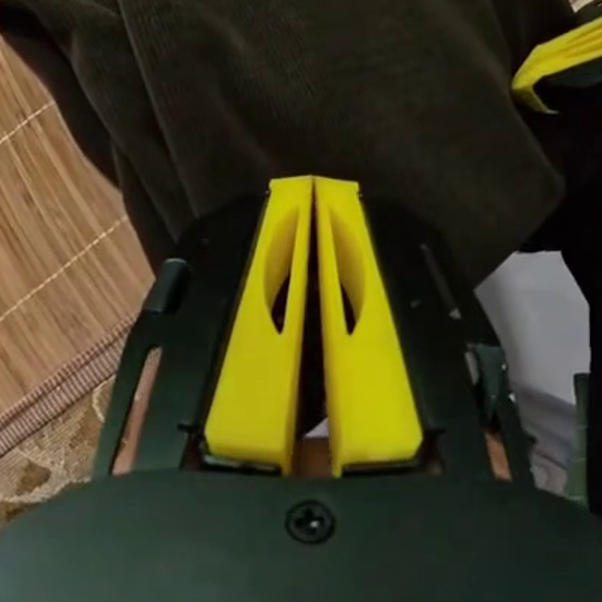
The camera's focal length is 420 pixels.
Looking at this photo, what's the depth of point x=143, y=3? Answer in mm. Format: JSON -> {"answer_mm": 133}
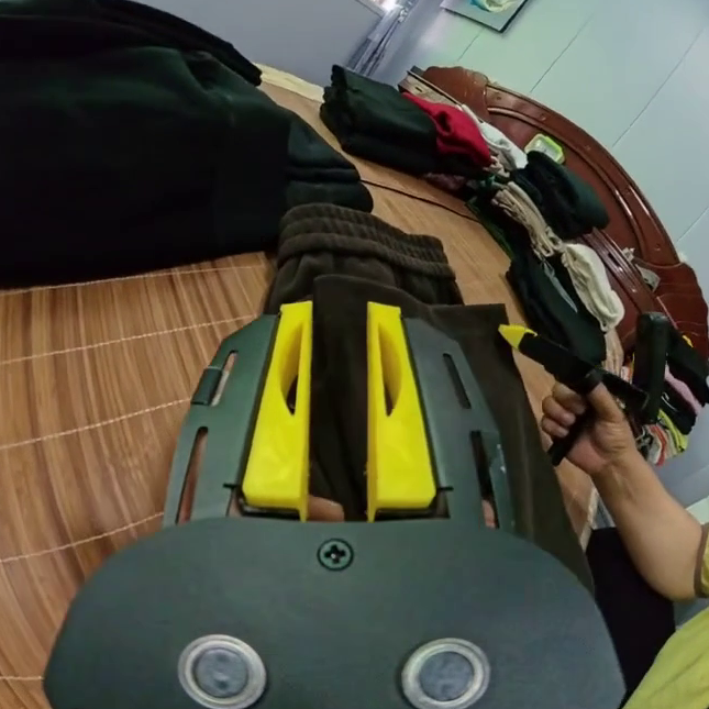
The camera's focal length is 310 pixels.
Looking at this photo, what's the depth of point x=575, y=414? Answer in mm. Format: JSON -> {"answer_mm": 289}
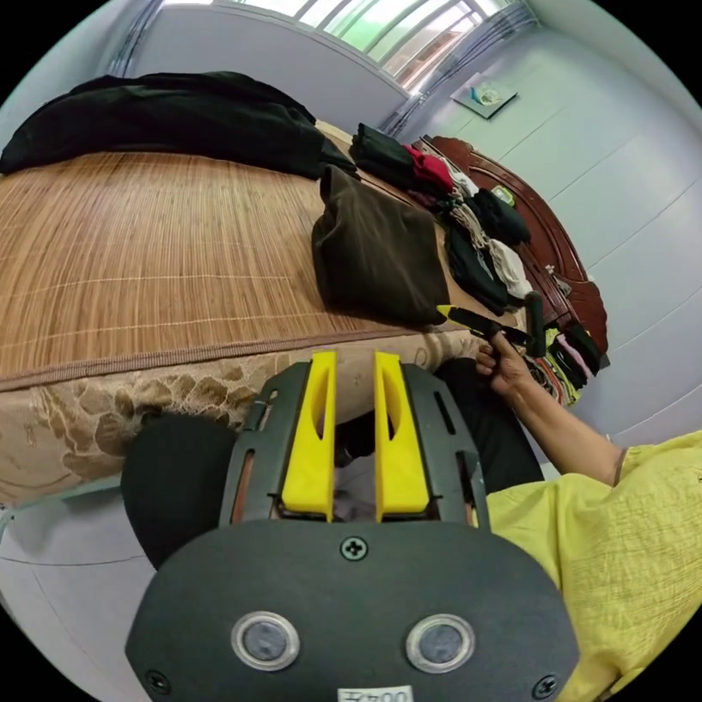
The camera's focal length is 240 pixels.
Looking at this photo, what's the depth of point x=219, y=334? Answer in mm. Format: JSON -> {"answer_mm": 250}
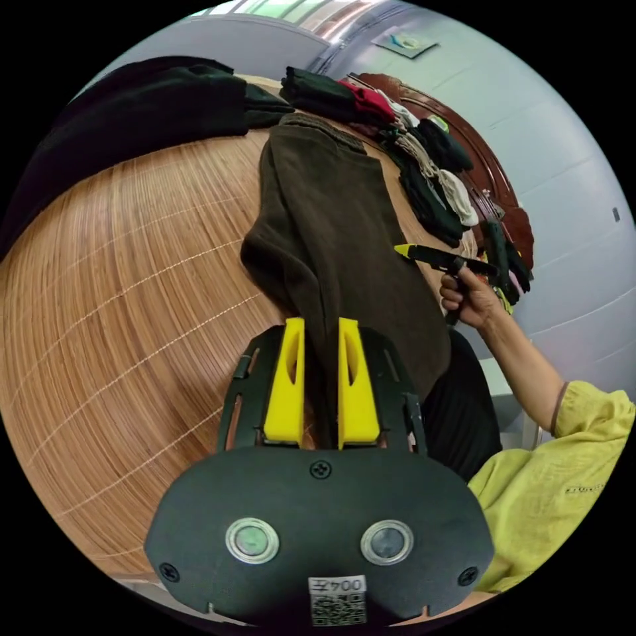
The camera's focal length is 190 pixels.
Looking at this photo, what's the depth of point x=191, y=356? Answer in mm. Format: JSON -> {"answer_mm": 142}
